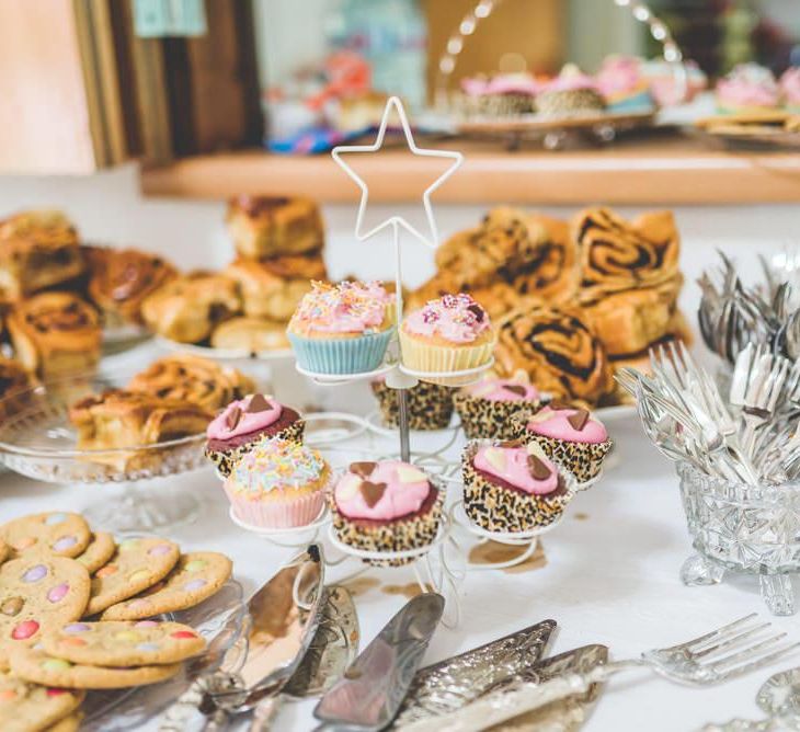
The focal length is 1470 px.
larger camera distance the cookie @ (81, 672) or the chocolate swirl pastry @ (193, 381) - The chocolate swirl pastry
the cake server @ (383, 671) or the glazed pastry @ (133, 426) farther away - The glazed pastry
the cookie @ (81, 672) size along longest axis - 8.0 cm
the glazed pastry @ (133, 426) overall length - 8.8 cm
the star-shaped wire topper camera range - 84.1 cm
